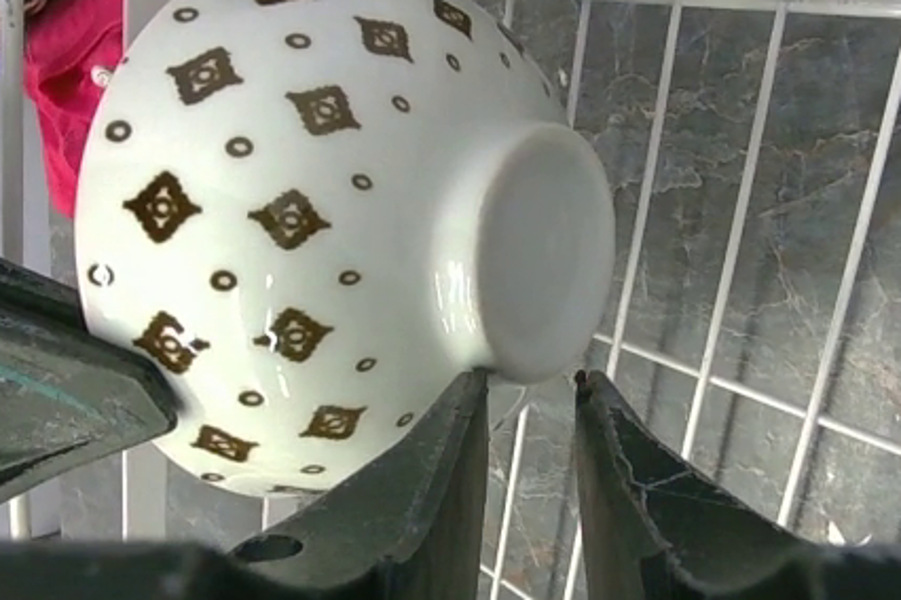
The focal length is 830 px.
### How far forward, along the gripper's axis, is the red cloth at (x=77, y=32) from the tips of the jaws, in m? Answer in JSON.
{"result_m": 0.336}

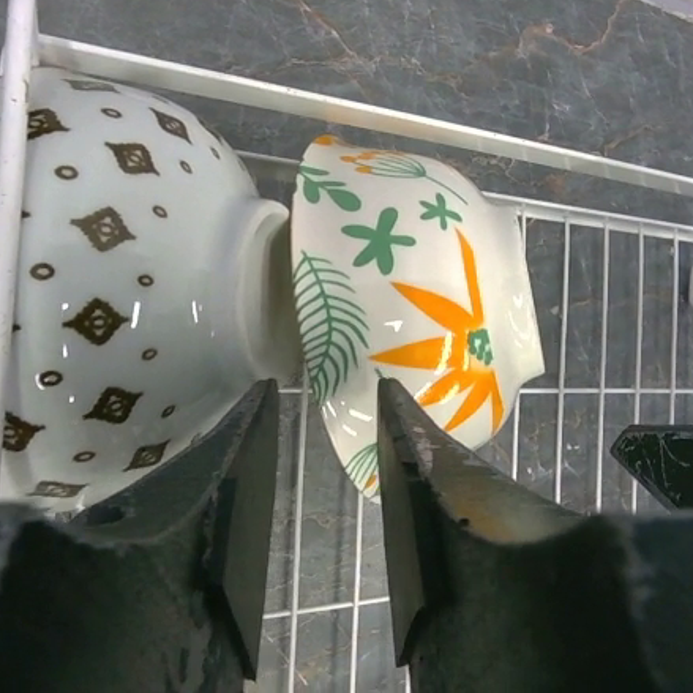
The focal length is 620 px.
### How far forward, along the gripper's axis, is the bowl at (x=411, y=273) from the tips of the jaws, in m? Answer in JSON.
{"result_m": 0.028}

